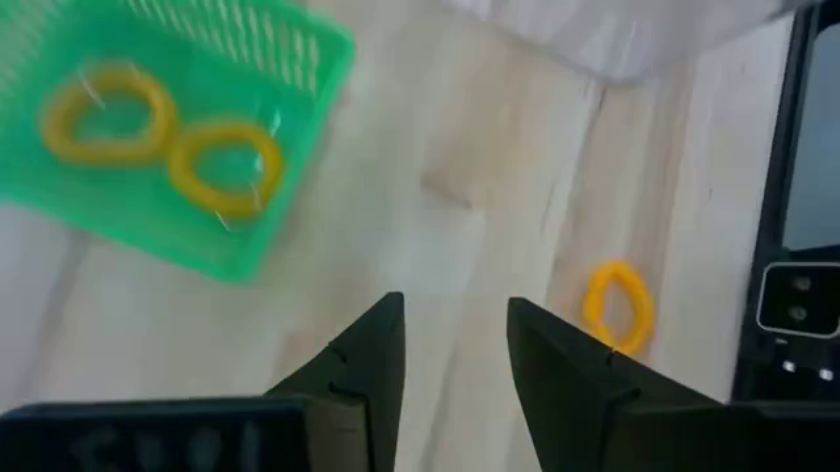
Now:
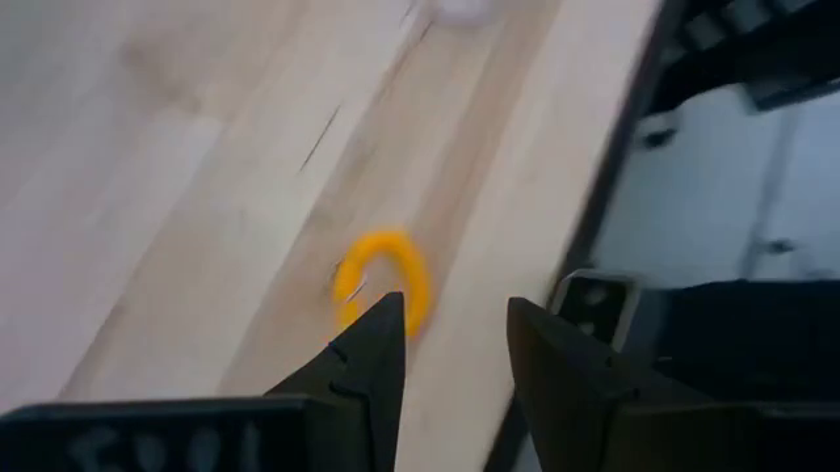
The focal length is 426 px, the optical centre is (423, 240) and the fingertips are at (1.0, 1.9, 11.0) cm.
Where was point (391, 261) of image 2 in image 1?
[619, 286]
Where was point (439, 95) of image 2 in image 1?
[624, 143]
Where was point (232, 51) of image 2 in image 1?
[483, 157]
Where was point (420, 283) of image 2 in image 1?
[645, 300]
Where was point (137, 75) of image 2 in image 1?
[434, 191]
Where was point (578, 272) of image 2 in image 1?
[775, 265]
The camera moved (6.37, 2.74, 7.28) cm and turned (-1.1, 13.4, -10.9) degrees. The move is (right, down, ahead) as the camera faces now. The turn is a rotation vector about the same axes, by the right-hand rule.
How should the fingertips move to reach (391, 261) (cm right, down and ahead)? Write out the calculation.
Match in image 1: (619, 286)
Lens distortion: small
Corrected for the turn = (619, 286) rotated by (1.1, -13.4, 10.9) degrees = (498, 299)
Shift in x = 498 - 391 = 107 px
Pixels from centre = 498 - 423 = 75 px
Depth = (focal length * move right - pixels from centre * move ahead) / shift = (426 * 6.37 - 75 * 7.28) / 107 = (2713.62 - 546) / 107 = 2167.62 / 107 = 20.3 cm
Right of the camera = (x - centre x) * depth / focal length = (391 - 423) * 20.3 / 426 = -1.5 cm
Down from the camera = (y - centre y) * depth / focal length = (261 - 240) * 20.3 / 426 = 1.0 cm
Offset = (right, down, depth) - fingertips = (-1.5, 1.0, 20.3) - (1.0, 1.9, 11.0) = (-2.5, -0.9, 9.3) cm
Would closing now pinch that exact spot? no
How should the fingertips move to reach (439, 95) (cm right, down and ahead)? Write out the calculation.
Match in image 1: (624, 143)
Lens distortion: small
Corrected for the turn = (624, 143) rotated by (1.1, -13.4, 10.9) degrees = (527, 170)
Shift in x = 527 - 439 = 88 px
Pixels from centre = 527 - 423 = 104 px
Depth = (focal length * move right - pixels from centre * move ahead) / shift = (426 * 6.37 - 104 * 7.28) / 88 = (2713.62 - 757.12) / 88 = 1956.5 / 88 = 22.2 cm
Right of the camera = (x - centre x) * depth / focal length = (439 - 423) * 22.2 / 426 = 0.8 cm
Down from the camera = (y - centre y) * depth / focal length = (95 - 240) * 22.2 / 426 = -7.6 cm
Offset = (right, down, depth) - fingertips = (0.8, -7.6, 22.2) - (1.0, 1.9, 11.0) = (-0.2, -9.5, 11.2) cm
Would closing now pinch that exact spot? no
